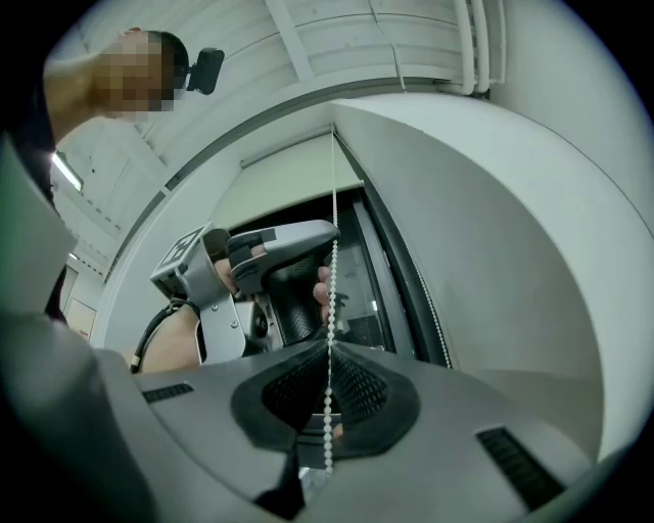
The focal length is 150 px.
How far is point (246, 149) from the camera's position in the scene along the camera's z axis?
94.4 cm

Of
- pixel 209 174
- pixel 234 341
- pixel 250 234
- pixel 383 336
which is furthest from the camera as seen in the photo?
pixel 209 174

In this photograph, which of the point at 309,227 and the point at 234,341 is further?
the point at 309,227

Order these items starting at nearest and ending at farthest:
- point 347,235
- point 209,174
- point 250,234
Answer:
point 250,234 < point 347,235 < point 209,174

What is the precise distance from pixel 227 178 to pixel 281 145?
17.76 inches

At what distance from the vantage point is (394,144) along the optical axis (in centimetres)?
21.6

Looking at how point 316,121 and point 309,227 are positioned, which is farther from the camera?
point 316,121

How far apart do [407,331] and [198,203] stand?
3.240 feet

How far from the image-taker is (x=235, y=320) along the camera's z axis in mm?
95

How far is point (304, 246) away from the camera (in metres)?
0.14

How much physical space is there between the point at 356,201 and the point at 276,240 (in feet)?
1.44

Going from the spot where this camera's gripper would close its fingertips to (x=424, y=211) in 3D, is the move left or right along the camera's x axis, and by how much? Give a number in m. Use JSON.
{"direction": "right", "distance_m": 0.150}

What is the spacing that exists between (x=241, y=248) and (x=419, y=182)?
24.2 centimetres

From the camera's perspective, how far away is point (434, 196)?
0.538ft

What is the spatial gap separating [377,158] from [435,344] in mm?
425

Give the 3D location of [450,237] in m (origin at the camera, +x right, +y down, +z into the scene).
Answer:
(0.147, -0.030, 0.159)

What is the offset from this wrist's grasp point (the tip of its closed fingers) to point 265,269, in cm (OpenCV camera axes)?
(-5.1, -4.7, 2.7)

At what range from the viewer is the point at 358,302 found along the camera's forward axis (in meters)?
0.35

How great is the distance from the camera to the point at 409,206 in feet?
0.84

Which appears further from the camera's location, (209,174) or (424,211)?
(209,174)

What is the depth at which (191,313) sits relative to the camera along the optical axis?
3.75 inches

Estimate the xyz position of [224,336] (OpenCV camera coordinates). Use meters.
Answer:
(-0.074, 0.052, 0.090)

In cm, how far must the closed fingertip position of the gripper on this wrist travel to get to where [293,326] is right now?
3.9

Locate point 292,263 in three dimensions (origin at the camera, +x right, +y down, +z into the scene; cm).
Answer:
(-3.5, 0.1, 14.5)

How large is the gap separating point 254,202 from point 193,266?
1.935 ft

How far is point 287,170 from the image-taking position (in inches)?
27.28

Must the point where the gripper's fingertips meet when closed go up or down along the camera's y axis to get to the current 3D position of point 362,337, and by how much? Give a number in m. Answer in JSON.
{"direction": "down", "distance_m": 0.106}
